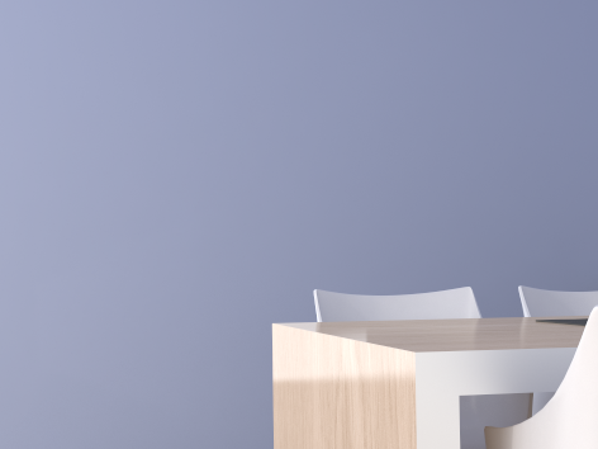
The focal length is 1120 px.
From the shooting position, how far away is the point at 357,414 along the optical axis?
1.97 metres

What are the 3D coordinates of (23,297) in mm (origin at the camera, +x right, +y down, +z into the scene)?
(-1029, 272, 4176)

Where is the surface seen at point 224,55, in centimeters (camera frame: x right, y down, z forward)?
(-29, -66, 440)

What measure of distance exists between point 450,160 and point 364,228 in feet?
1.52

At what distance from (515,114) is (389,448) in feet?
10.1

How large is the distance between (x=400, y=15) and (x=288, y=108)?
2.01ft

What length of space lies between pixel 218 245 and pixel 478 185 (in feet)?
3.63

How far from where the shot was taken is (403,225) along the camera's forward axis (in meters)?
4.54

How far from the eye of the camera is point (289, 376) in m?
2.48

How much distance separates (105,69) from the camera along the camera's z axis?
428 centimetres

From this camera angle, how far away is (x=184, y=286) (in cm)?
432

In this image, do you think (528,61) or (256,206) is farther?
(528,61)

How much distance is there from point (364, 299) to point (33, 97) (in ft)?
5.96

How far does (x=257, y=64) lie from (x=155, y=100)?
1.42ft

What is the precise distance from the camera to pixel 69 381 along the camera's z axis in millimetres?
4204

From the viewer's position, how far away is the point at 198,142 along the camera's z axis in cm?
436

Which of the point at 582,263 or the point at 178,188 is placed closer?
the point at 178,188

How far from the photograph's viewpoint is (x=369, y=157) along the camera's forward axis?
4518 millimetres

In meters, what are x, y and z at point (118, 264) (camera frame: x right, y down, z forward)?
(-0.69, 0.15, 4.27)

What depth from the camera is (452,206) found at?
459cm

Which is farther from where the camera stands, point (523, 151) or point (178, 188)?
point (523, 151)
